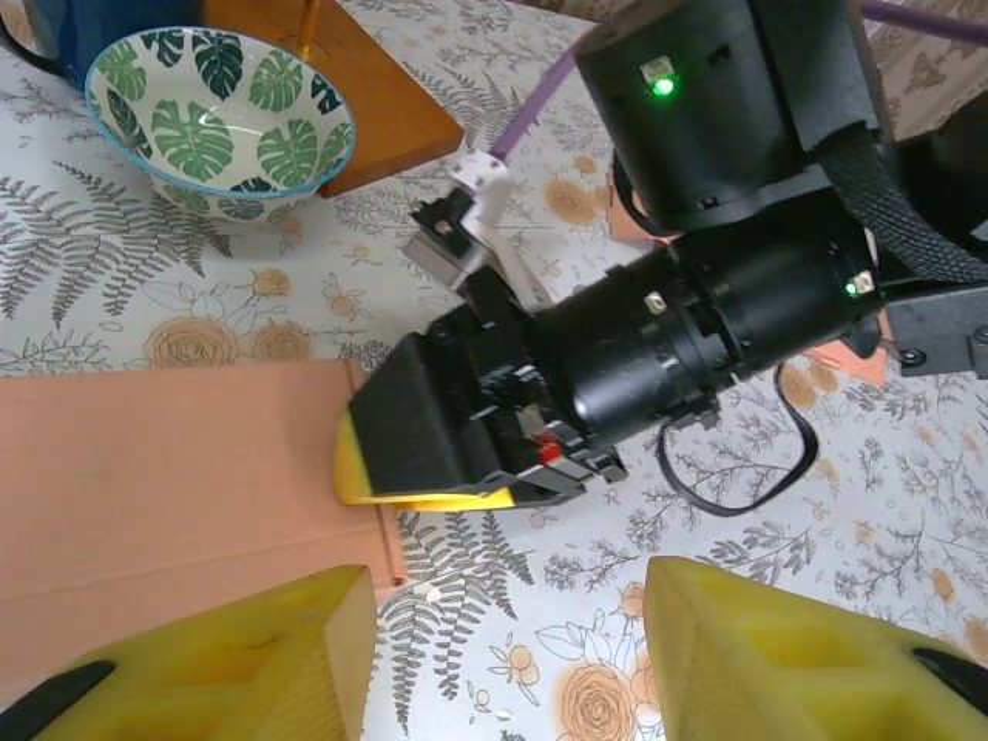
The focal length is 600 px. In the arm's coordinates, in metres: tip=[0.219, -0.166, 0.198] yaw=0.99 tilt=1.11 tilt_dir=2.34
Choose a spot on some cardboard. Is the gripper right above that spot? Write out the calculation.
Cardboard: at (165, 494)
Where the gripper would land: (321, 712)
Gap right in the image ≈ -0.072 m
Gap up in the image ≈ 0.062 m
Image right, in the arm's axes = (cos(yaw), sin(yaw)) = (cos(0.99), sin(0.99)) = (0.549, 0.836)
Image up, in the arm's axes = (-sin(yaw), cos(yaw)) = (-0.836, 0.549)
Move = gap right · image right + gap up · image up = -0.072 · (0.549, 0.836) + 0.062 · (-0.836, 0.549) = (-0.091, -0.026) m
Goal = tip + move = (0.219, -0.166) + (-0.091, -0.026) = (0.128, -0.192) m
Length of the move = √((-0.091)² + (-0.026)²) = 0.095 m
Lined up (within 0.02 m)? 0.095 ≥ 0.02, so no
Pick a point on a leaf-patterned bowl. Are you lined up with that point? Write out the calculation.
Leaf-patterned bowl: at (235, 130)
Where the gripper would land: (321, 712)
Gap right in the image ≈ -0.101 m
Gap up in the image ≈ 0.289 m
Image right, in the arm's axes = (cos(yaw), sin(yaw)) = (cos(0.99), sin(0.99)) = (0.549, 0.836)
Image up, in the arm's axes = (-sin(yaw), cos(yaw)) = (-0.836, 0.549)
Move = gap right · image right + gap up · image up = -0.101 · (0.549, 0.836) + 0.289 · (-0.836, 0.549) = (-0.297, 0.074) m
Goal = tip + move = (0.219, -0.166) + (-0.297, 0.074) = (-0.078, -0.092) m
Length of the move = √((-0.297)² + 0.074²) = 0.306 m
Lined up (within 0.02 m)? 0.306 ≥ 0.02, so no
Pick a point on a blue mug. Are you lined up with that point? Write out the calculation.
Blue mug: at (73, 30)
Where the gripper would land: (321, 712)
Gap right in the image ≈ -0.177 m
Gap up in the image ≈ 0.284 m
Image right, in the arm's axes = (cos(yaw), sin(yaw)) = (cos(0.99), sin(0.99)) = (0.549, 0.836)
Image up, in the arm's axes = (-sin(yaw), cos(yaw)) = (-0.836, 0.549)
Move = gap right · image right + gap up · image up = -0.177 · (0.549, 0.836) + 0.284 · (-0.836, 0.549) = (-0.335, 0.008) m
Goal = tip + move = (0.219, -0.166) + (-0.335, 0.008) = (-0.116, -0.158) m
Length of the move = √((-0.335)² + 0.008²) = 0.335 m
Lined up (within 0.02 m)? 0.335 ≥ 0.02, so no
